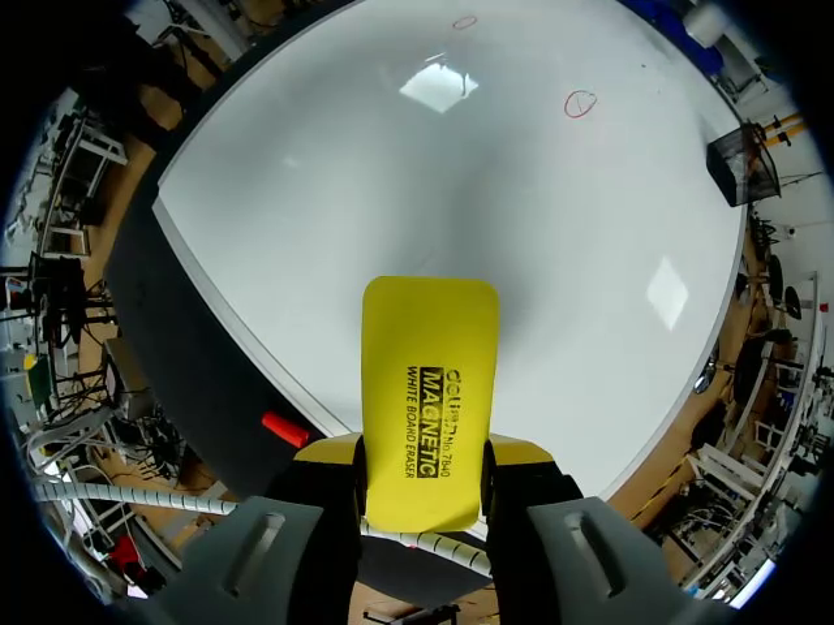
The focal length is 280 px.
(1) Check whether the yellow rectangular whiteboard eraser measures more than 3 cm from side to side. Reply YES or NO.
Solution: YES
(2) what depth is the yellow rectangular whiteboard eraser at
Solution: 8.7 cm
